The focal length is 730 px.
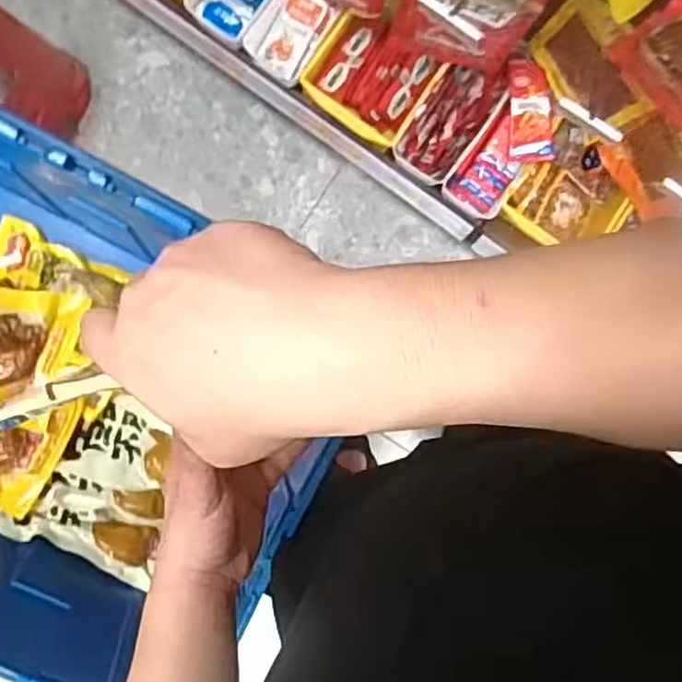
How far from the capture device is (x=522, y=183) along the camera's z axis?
116.3cm

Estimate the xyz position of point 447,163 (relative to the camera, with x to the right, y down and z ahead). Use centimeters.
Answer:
(16.8, -27.7, 115.6)

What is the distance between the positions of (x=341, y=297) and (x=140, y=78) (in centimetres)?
126.0

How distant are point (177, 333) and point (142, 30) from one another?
126.4cm

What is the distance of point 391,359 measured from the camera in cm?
24.6

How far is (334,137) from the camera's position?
1268mm

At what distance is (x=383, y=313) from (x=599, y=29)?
84.6cm

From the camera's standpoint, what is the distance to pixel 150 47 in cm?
137.2

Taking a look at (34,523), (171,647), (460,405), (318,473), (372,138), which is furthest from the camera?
(372,138)

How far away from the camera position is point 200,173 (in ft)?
4.592

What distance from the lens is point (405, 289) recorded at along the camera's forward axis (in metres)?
0.249

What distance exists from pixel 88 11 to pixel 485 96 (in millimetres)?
753

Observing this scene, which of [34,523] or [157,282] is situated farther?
[34,523]

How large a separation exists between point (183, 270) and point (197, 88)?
1207mm

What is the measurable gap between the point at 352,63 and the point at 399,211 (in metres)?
0.300

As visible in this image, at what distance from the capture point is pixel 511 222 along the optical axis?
3.833 ft

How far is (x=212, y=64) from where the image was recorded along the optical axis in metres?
1.303

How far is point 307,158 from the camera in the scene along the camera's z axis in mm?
1389

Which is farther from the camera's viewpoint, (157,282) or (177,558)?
(177,558)

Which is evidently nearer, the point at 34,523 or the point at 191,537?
the point at 191,537

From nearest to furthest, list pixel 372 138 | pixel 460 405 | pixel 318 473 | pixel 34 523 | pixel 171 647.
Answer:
pixel 460 405 → pixel 171 647 → pixel 318 473 → pixel 34 523 → pixel 372 138

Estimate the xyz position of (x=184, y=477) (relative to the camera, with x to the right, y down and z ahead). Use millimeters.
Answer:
(-92, 82, 430)

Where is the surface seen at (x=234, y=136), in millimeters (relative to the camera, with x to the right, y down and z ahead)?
(-200, -383, 1402)
